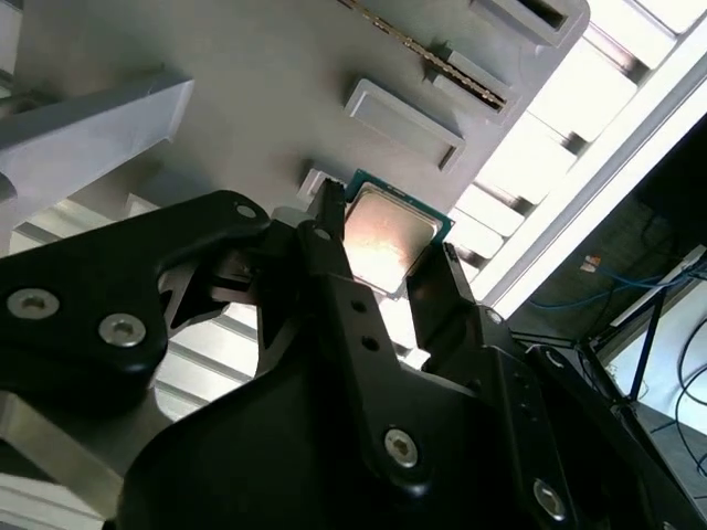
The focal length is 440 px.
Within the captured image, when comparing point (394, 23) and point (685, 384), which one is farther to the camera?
point (685, 384)

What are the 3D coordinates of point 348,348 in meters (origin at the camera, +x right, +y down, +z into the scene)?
(-0.001, 0.015, 0.076)

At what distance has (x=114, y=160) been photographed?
0.166m

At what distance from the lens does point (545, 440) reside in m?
0.078

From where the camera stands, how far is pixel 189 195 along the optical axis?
0.214 meters

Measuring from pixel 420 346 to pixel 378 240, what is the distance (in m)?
0.038

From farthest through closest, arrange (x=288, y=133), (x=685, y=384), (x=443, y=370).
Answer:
(x=685, y=384)
(x=288, y=133)
(x=443, y=370)

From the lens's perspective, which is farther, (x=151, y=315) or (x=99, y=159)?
(x=99, y=159)

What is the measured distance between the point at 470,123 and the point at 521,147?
0.033m

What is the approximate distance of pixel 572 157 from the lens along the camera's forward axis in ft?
0.724

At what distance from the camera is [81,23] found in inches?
7.59

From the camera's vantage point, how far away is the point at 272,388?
72 millimetres

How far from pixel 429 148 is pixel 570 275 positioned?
3.892ft

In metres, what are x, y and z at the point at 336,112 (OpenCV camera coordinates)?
(-0.008, -0.072, 0.208)

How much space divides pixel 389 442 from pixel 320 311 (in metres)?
0.030

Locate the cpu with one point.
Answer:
[386,234]

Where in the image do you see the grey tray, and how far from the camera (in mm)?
(276, 89), 204 mm

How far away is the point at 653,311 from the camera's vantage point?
104.7 cm

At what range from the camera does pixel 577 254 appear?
47.22 inches
